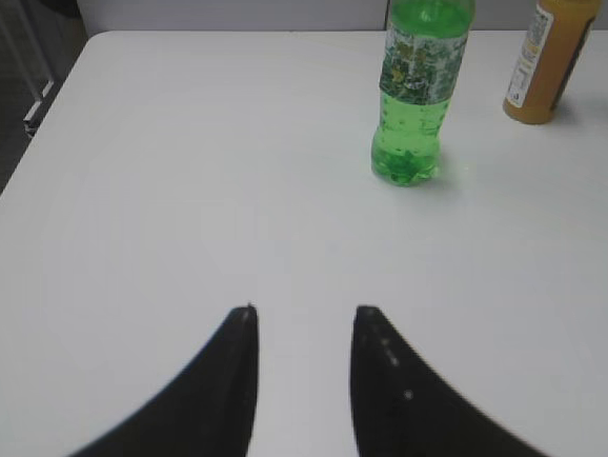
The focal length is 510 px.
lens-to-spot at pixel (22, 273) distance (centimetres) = 41.7
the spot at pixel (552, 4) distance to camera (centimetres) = 47.7
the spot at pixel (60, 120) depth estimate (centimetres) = 54.4
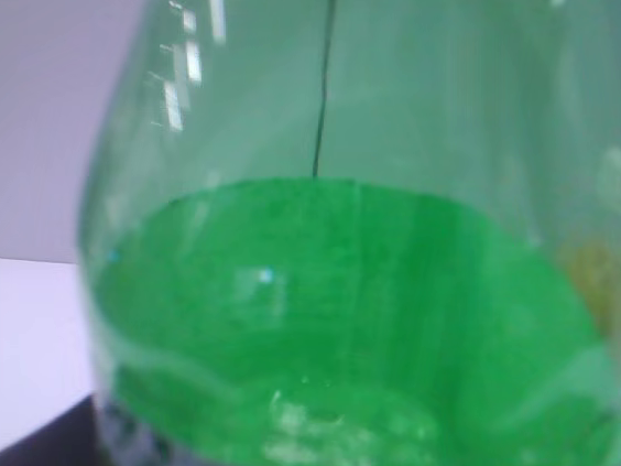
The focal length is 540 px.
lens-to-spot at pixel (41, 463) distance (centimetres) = 6.7
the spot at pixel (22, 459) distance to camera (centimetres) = 6.8
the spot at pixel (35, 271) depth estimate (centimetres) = 41.0
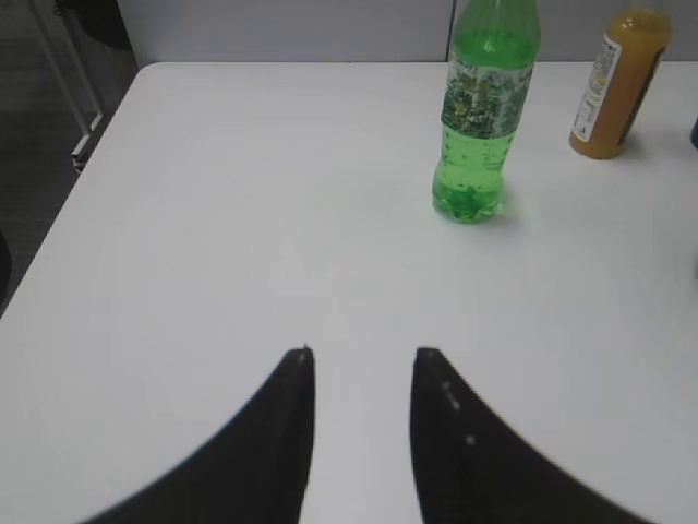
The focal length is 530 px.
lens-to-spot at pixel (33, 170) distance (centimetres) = 166.7
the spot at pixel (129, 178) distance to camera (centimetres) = 52.9
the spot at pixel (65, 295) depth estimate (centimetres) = 43.1
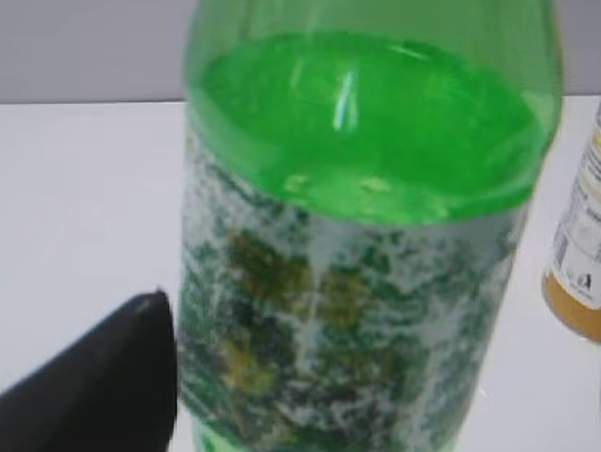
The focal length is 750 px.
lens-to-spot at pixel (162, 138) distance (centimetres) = 37.2
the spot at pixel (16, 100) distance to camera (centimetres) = 41.9
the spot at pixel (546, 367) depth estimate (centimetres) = 28.7
